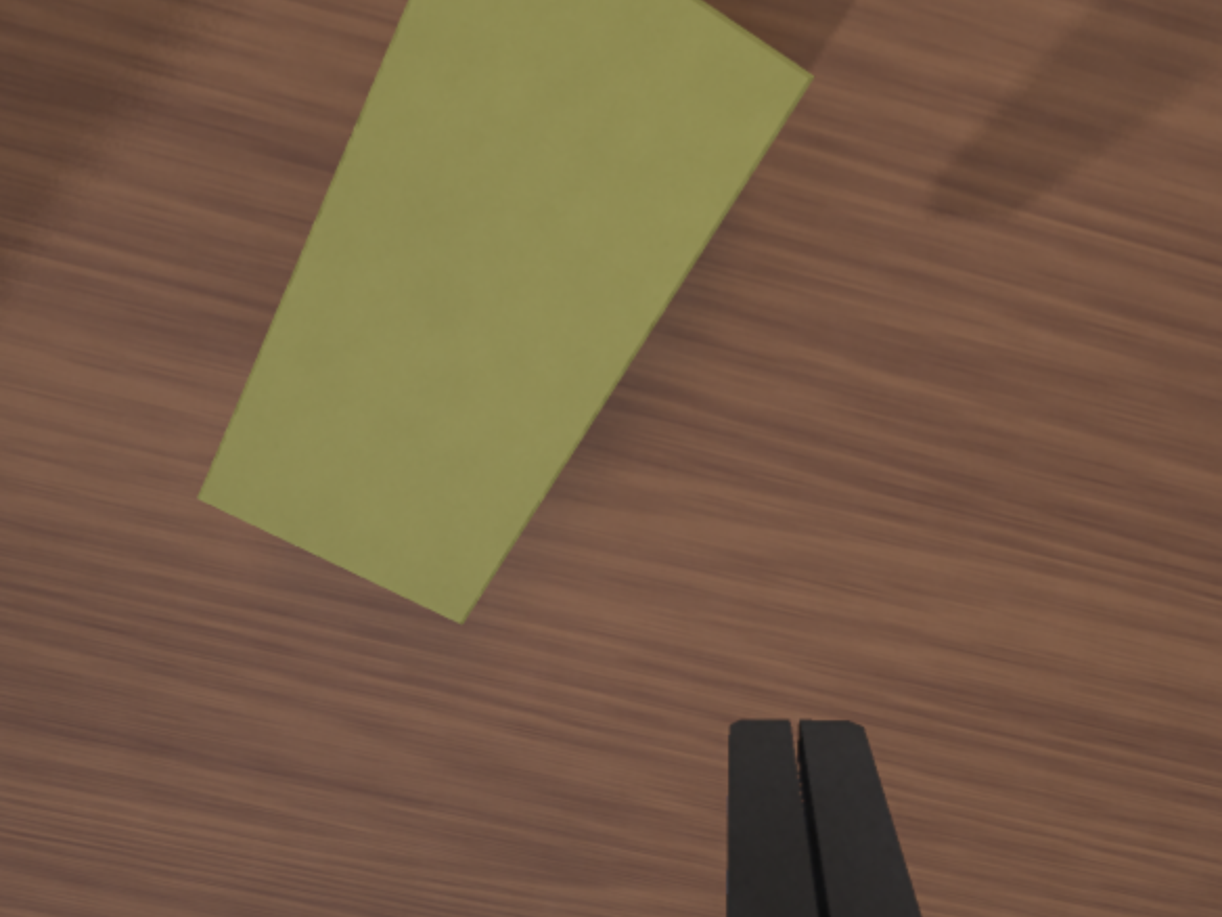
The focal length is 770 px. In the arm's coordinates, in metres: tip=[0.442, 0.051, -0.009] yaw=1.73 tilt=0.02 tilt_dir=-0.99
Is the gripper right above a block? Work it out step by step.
Block: pixel (492, 243)
Going straight down, the gripper lands at: (755, 395)
Error right in the image ≈ -0.041 m
Error up in the image ≈ 0.042 m
Image right, in the arm's axes = (cos(yaw), sin(yaw)) = (cos(1.73), sin(1.73)) = (-0.159, 0.987)
Image up, in the arm's axes = (-sin(yaw), cos(yaw)) = (-0.987, -0.159)
Move = error right × image right + error up × image up = -0.041 × (-0.159, 0.987) + 0.042 × (-0.987, -0.159) = (-0.035, -0.047) m
Goal = tip + move = (0.442, 0.051) + (-0.035, -0.047) = (0.407, 0.004) m
Distance to move = √((-0.035)² + (-0.047)²) = 0.059 m
Lined up (within 0.02 m)? 0.059 ≥ 0.02, so no
